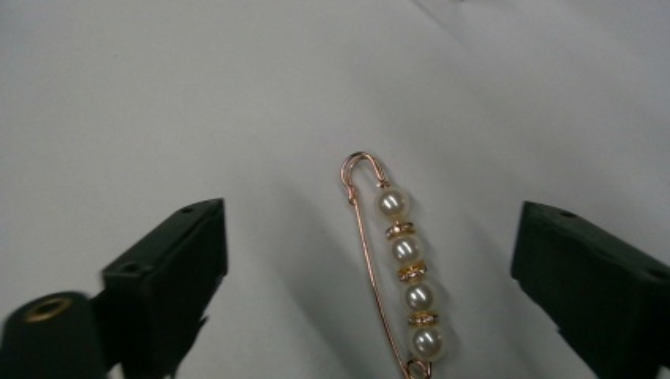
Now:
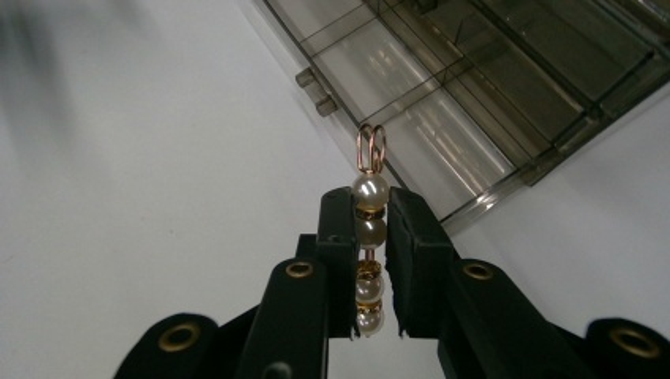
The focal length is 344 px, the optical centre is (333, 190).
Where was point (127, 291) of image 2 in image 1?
[60, 130]
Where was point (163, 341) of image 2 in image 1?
on the gripper
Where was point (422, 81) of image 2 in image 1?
out of view
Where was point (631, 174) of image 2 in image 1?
out of view
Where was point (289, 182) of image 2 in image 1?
out of view
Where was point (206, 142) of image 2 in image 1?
out of view
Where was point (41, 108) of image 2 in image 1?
out of view
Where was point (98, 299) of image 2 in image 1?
[25, 146]
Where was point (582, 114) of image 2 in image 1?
out of view
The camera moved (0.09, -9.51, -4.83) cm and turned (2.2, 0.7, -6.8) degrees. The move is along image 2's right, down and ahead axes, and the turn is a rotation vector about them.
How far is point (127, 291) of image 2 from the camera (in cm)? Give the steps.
In image 1: (60, 130)
Lens distortion: small
With the camera's turn undone = (60, 130) rotated by (-2.2, -0.7, 6.8) degrees = (64, 111)
Disparity in y = 111 - 291 = -180 px
Pixels from centre = 111 - 190 = -79 px
Depth = (focal length * move down - pixels from centre * move ahead) / disparity = (344 * (-9.51) - (-79) * (-4.83)) / (-180) = (-3271.44 - 381.57) / (-180) = -3653.01 / (-180) = 20.3 cm
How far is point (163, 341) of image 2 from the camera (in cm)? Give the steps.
In image 1: it moves with the camera, so can't triangulate
Depth ≈ 5.5 cm
